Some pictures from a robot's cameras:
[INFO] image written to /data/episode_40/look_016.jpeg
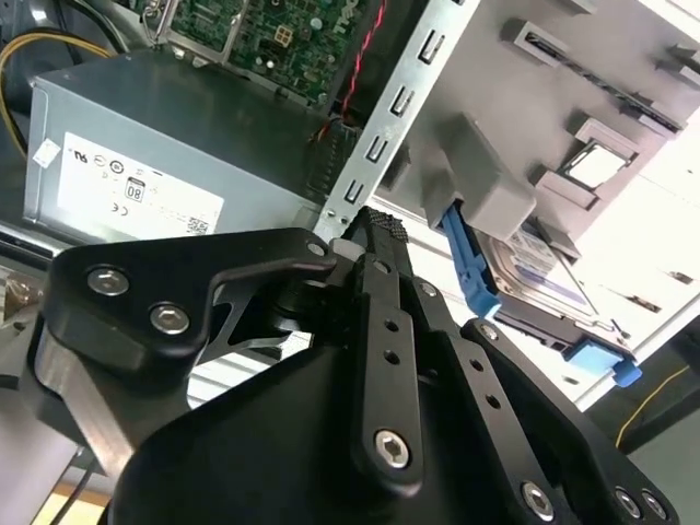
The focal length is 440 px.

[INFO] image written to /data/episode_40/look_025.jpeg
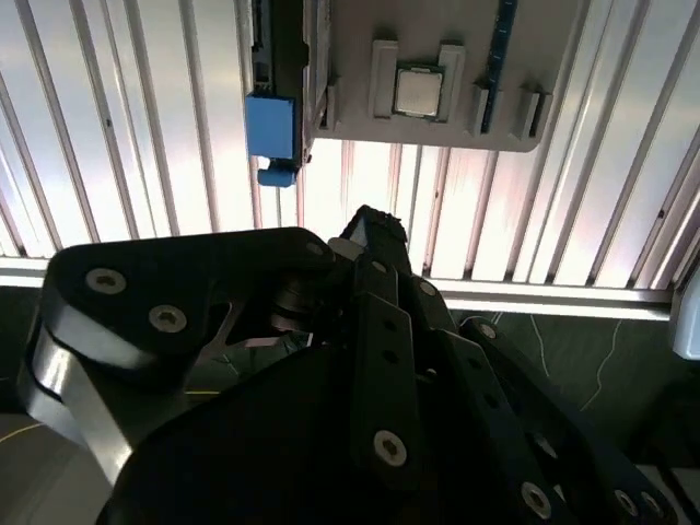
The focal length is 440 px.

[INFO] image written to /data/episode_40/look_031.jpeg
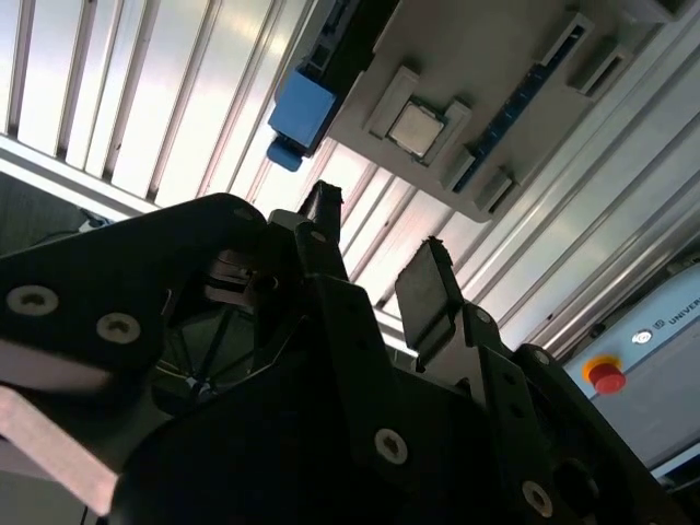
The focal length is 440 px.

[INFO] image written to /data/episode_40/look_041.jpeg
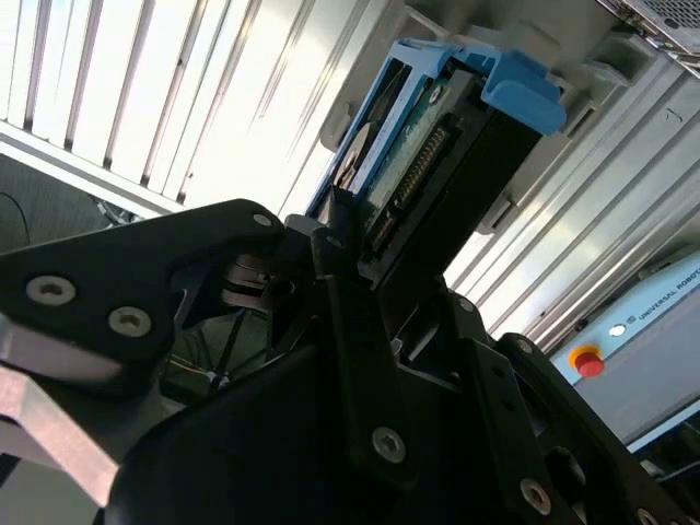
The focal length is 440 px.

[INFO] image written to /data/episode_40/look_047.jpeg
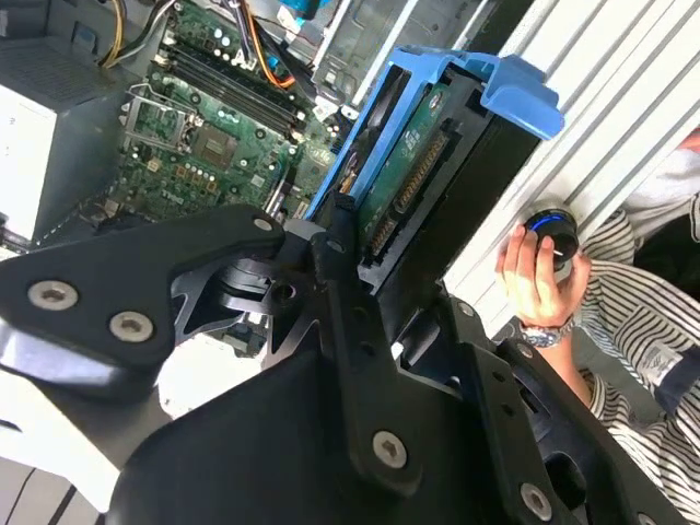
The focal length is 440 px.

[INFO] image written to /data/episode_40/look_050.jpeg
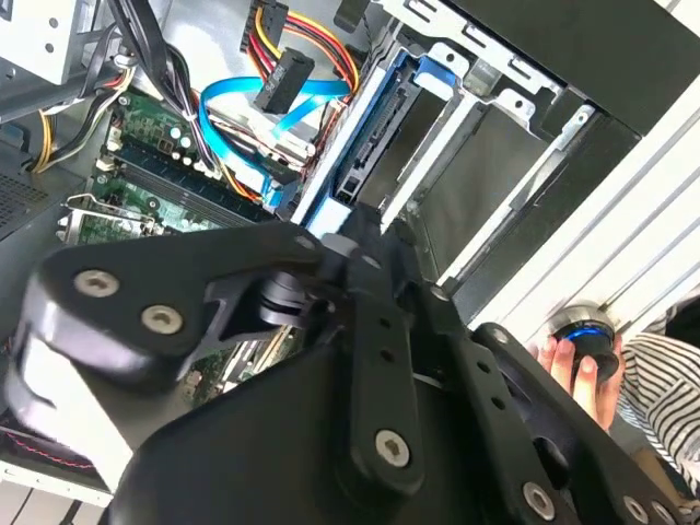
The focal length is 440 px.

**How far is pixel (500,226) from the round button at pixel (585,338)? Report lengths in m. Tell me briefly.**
About 0.281 m apart.

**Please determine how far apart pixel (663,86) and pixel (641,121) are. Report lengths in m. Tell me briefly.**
approx 0.014 m

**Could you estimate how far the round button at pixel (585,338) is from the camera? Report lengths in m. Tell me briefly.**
The depth is 0.416 m.

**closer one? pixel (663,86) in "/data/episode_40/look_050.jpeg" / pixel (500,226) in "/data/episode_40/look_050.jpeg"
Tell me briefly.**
pixel (663,86) in "/data/episode_40/look_050.jpeg"

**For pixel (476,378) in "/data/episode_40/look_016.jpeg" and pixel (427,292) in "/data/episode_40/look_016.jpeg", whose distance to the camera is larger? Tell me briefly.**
That would be pixel (427,292) in "/data/episode_40/look_016.jpeg".

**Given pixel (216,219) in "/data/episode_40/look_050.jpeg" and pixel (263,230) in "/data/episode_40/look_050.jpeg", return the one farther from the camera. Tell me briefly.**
Looks like pixel (216,219) in "/data/episode_40/look_050.jpeg".

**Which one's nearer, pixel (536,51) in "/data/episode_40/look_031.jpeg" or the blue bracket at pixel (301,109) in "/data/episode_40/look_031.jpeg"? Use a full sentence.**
It looks like the blue bracket at pixel (301,109) in "/data/episode_40/look_031.jpeg" is nearer.

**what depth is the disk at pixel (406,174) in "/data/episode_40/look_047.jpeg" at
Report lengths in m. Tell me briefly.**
It's roughly 0.120 m from the lens.

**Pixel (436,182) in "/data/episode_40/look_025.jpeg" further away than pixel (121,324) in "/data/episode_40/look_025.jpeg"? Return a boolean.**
True

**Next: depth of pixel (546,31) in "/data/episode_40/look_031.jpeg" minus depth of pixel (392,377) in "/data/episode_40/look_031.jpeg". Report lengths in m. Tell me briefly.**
Close to 0.224 m.

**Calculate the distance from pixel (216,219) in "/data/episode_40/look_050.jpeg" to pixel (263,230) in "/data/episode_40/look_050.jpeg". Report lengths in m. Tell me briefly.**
I'd say 0.274 m.

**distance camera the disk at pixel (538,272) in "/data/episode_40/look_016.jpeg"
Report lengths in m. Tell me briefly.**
Close to 0.289 m.

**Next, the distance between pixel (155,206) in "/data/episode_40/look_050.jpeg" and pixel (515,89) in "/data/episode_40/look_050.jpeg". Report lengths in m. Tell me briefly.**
Roughly 0.301 m.

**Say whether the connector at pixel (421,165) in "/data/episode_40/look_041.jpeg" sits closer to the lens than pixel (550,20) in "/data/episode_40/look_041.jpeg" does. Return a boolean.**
True

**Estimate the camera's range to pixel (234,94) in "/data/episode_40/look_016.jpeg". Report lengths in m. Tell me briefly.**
About 0.281 m from the camera.

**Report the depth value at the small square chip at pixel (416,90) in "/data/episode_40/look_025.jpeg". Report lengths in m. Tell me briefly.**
It's roughly 0.317 m from the lens.

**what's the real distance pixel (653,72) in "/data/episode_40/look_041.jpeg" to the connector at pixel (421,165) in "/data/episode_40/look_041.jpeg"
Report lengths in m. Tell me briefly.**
0.398 m or so.

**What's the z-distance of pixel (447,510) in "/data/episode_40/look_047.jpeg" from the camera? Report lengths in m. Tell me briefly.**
I'd say 0.065 m.

